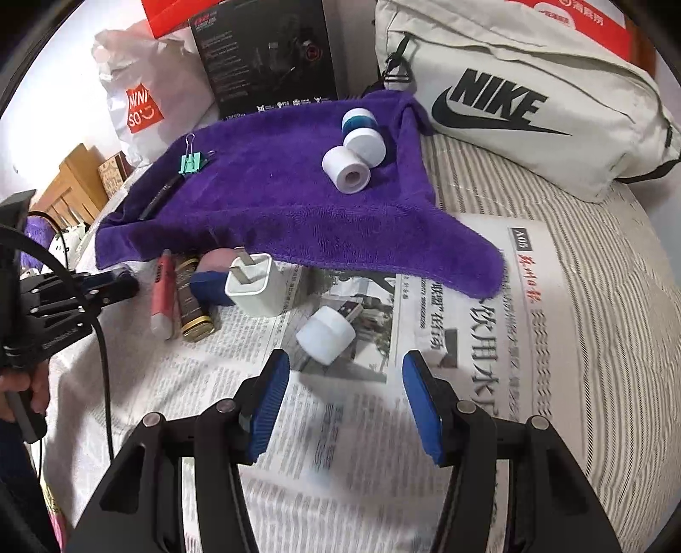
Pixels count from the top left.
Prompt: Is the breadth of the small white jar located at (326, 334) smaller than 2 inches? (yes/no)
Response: yes

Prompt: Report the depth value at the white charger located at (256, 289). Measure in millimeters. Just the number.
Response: 132

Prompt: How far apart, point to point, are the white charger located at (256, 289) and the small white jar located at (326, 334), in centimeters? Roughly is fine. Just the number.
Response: 4

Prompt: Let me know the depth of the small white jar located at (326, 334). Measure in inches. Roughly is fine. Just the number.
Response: 5

